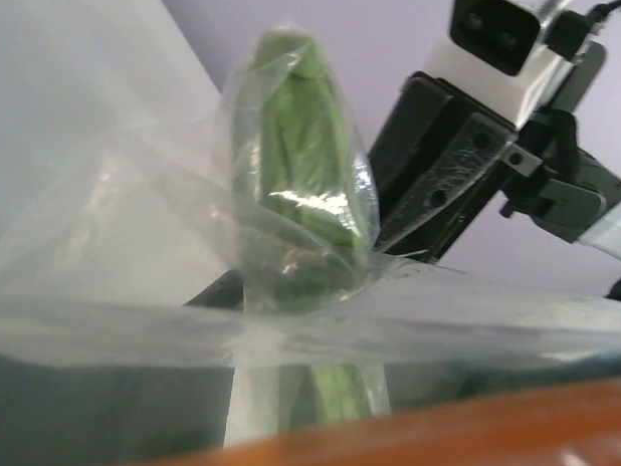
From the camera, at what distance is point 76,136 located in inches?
12.09

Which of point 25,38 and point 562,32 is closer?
point 562,32

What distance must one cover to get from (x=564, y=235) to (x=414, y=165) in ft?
0.60

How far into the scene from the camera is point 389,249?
212mm

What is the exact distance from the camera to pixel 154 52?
47.8 cm

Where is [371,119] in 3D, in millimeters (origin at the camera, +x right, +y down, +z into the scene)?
(102, -192, 656)

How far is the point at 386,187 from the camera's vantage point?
19.9cm

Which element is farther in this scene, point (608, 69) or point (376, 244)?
point (608, 69)

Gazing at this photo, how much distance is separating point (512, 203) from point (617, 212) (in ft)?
0.32

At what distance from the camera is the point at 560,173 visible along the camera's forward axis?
0.876 feet

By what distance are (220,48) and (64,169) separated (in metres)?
0.43

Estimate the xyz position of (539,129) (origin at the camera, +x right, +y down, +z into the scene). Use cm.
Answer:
(15.7, -7.1, 26.4)

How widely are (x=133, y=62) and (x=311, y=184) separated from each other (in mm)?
393

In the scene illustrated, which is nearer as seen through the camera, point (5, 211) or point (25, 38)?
point (5, 211)

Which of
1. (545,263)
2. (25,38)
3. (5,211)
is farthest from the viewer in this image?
(545,263)

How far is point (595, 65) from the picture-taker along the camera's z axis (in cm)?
23.9

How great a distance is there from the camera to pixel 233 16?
607mm

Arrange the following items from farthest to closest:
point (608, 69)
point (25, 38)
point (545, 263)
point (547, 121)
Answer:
point (545, 263), point (608, 69), point (25, 38), point (547, 121)

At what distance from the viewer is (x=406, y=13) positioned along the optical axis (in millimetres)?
584

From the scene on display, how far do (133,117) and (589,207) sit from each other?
15.89 inches

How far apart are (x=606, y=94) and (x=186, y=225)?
56.5cm

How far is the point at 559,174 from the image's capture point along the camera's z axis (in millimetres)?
267

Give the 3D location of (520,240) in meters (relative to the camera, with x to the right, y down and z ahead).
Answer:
(0.393, 0.014, 0.724)
